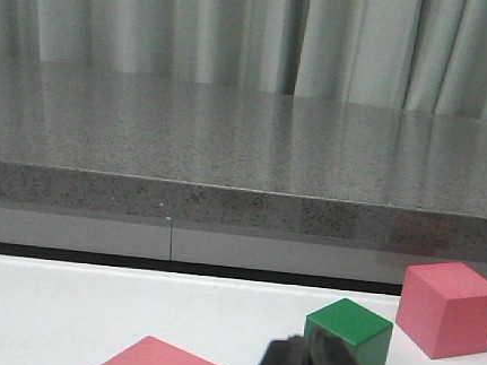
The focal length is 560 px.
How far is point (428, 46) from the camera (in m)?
1.07
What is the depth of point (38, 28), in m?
1.03
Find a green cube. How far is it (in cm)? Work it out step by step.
Position in the image: (365, 332)
Edge pixels: (313, 312), (387, 354)
Span in pixels = sqrt((387 - 313)^2 + (354 - 312)^2) = 85 px
Physical span ≈ 6.4 cm
Distance from the camera = focal length * physical span / span in pixels = 560 * 6.4 / 85 = 42.2 cm
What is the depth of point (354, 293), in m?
0.56
